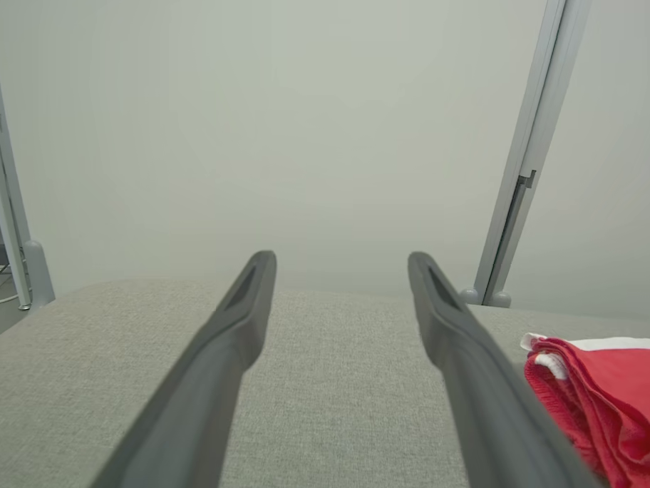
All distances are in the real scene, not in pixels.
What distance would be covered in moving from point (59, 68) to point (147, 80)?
17.2 centimetres

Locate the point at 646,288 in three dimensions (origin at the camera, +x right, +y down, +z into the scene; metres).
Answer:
(0.691, 0.097, 0.691)

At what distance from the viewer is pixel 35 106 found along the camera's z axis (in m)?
0.699

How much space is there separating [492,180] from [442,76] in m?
0.213

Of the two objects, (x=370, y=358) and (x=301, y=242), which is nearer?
(x=370, y=358)

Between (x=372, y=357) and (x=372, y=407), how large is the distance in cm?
6.1

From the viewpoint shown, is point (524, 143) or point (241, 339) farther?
point (524, 143)

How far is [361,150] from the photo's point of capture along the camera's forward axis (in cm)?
65.4

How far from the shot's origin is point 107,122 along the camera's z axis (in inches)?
27.28

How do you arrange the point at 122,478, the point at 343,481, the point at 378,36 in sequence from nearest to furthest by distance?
the point at 122,478, the point at 343,481, the point at 378,36

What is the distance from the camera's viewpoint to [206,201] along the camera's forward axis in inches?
28.85

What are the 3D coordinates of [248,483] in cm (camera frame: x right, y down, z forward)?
(-4.7, 14.8, 22.1)

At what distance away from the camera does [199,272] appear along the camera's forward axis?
0.793 metres

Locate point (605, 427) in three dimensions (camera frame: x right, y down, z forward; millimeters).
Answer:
(177, 116, 205)

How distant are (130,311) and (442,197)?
0.543 m

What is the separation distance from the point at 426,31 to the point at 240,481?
64.8cm

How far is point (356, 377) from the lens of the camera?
0.304 m

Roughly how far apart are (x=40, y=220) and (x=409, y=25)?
85.6cm

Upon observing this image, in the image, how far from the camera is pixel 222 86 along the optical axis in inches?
25.21

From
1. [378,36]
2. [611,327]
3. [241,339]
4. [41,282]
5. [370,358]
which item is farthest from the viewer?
[41,282]

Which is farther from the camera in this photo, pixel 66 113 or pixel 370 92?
pixel 66 113

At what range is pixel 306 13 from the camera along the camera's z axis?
578 millimetres

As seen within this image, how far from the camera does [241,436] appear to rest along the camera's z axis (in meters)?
0.251
